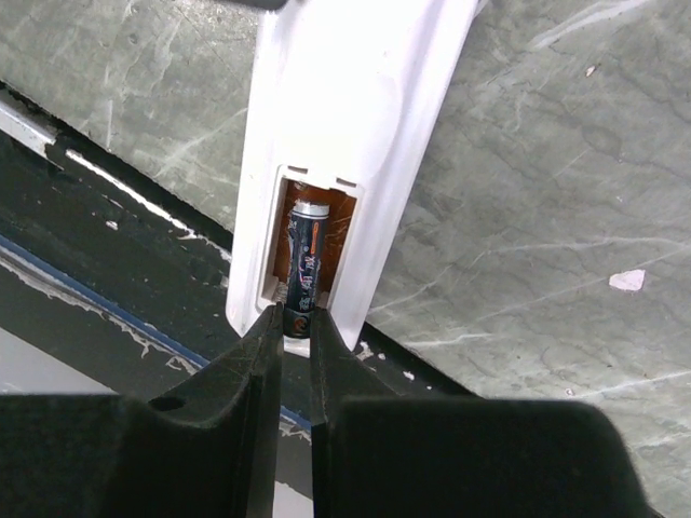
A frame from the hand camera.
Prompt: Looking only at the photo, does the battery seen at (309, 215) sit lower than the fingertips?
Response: No.

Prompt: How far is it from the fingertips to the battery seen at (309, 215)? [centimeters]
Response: 4 centimeters.

